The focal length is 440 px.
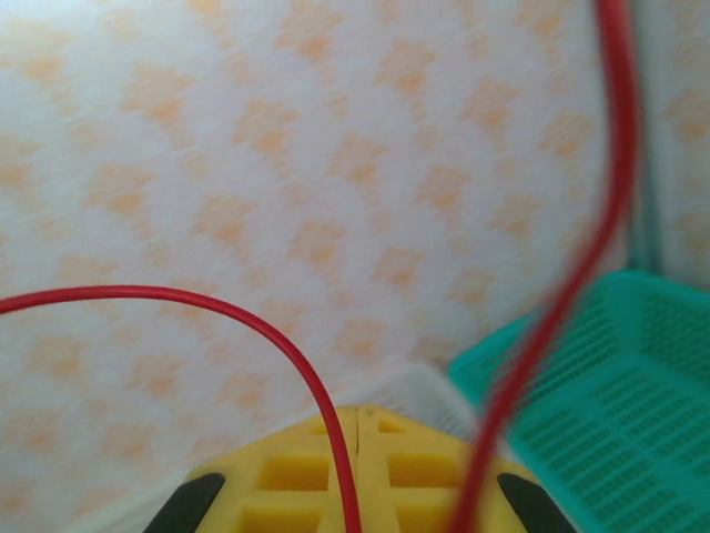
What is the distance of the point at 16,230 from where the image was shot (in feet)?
1.261

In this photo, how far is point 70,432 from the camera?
1.518 feet

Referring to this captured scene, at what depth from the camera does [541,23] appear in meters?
0.412

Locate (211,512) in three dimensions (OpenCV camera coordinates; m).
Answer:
(-0.019, 0.032, 0.056)

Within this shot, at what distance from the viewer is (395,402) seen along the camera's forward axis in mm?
510

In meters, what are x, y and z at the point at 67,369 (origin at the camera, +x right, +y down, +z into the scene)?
(-0.298, 0.108, 0.438)

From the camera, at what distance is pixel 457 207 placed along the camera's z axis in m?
0.462

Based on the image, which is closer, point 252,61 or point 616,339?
point 252,61

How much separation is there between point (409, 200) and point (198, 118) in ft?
0.708

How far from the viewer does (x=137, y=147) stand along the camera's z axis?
38.1 centimetres

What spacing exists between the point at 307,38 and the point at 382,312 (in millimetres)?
285

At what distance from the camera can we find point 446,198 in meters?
0.456

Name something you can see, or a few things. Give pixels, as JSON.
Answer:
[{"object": "red cable", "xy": [618, 111]}]

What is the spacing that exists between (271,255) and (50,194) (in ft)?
0.659

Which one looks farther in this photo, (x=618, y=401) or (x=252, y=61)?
(x=618, y=401)

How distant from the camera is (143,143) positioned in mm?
381

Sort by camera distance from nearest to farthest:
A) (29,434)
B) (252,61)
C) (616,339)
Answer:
(252,61), (29,434), (616,339)

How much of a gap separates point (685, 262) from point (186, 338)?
54.6 cm
